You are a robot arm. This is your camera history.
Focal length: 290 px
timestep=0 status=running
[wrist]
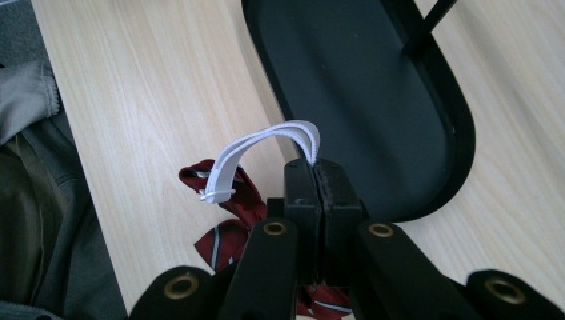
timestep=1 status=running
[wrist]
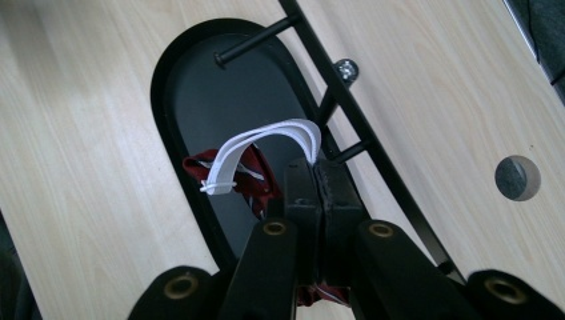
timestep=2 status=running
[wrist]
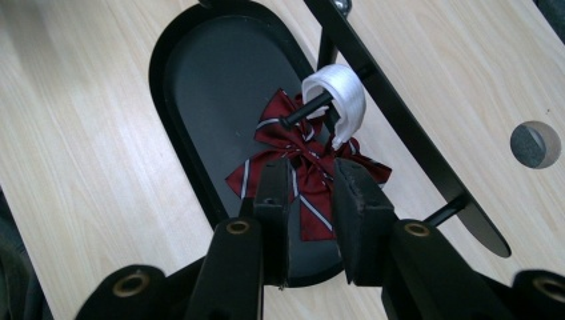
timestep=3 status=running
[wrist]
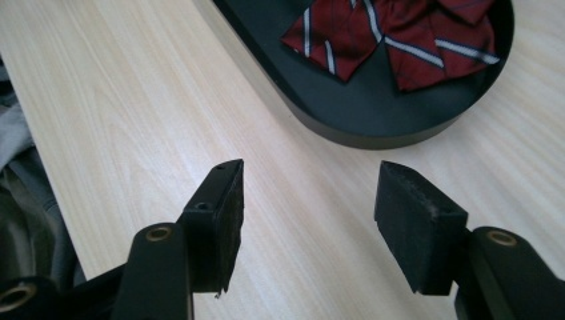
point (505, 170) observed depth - 18.0 centimeters.
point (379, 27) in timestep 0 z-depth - 29.5 centimeters.
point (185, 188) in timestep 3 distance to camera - 21.5 centimeters.
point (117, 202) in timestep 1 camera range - 31.0 centimeters.
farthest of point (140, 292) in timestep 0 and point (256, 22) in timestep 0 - Point (256, 22) in timestep 0.
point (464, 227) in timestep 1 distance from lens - 30.4 centimeters.
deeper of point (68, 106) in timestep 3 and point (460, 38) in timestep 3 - Point (68, 106) in timestep 3.
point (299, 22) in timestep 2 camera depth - 31.8 centimeters.
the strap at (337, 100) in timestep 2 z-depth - 12.2 centimeters.
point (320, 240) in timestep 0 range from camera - 7.9 centimeters.
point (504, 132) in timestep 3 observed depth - 18.5 centimeters.
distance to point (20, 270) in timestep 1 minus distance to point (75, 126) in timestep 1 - 6.4 centimeters.
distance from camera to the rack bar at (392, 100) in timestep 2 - 11.3 centimeters.
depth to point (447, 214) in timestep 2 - 11.4 centimeters.
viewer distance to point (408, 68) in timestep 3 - 19.9 centimeters.
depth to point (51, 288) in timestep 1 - 30.2 centimeters.
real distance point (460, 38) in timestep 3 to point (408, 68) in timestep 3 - 3.5 centimeters.
